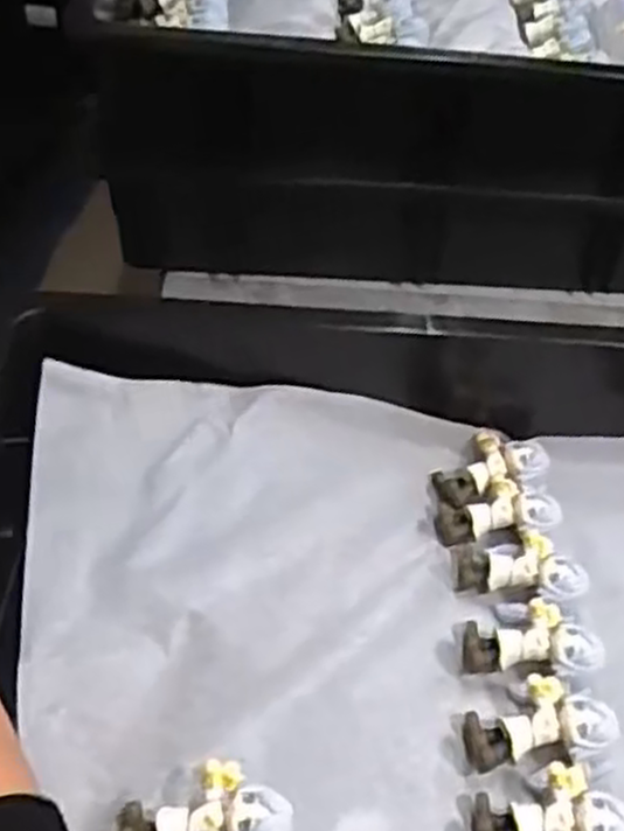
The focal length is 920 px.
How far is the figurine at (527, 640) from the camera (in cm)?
43.2
